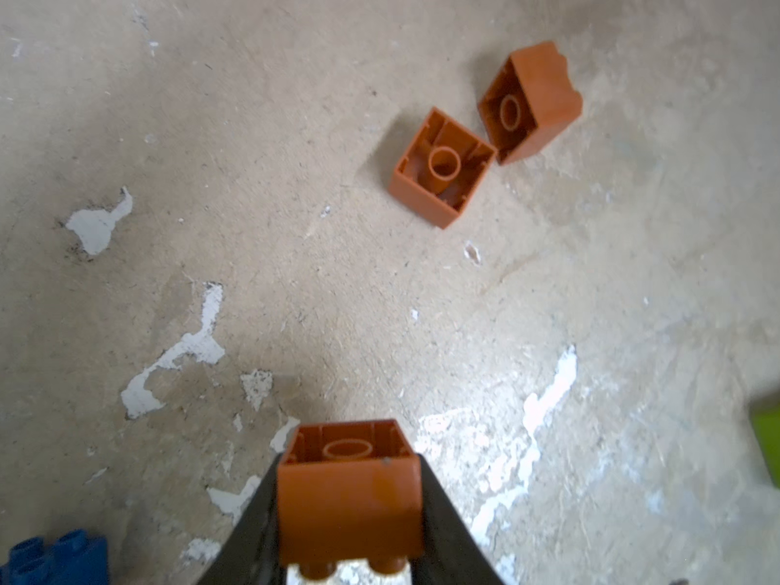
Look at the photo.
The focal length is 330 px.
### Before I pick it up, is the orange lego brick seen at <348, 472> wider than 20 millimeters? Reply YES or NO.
YES

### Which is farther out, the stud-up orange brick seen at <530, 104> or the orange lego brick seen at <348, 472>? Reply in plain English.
The stud-up orange brick, it's more distant.

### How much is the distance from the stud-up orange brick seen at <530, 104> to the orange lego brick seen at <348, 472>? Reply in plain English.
Around 138 millimeters, point to point.

